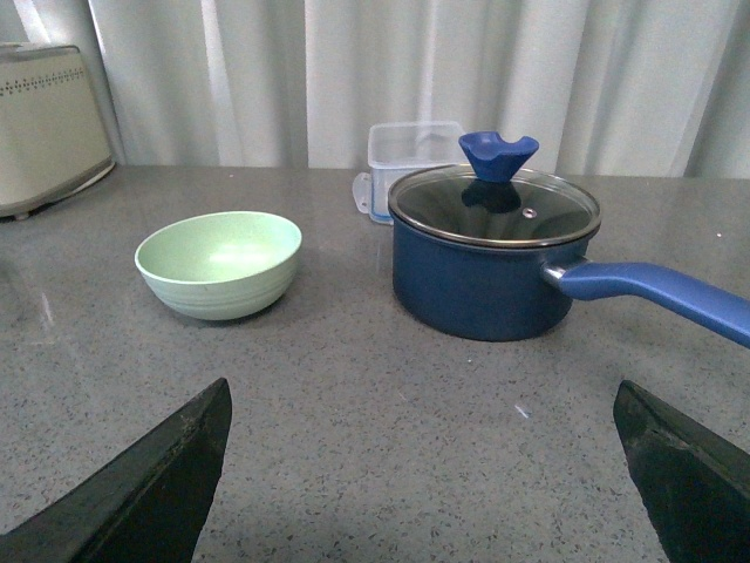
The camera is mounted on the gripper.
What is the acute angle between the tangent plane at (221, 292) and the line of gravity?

about 14°

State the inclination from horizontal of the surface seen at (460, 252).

about 81°

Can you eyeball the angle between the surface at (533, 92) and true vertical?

about 3°

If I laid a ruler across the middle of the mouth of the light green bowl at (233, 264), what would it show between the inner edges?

about 12.5 centimetres

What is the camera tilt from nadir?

about 60°

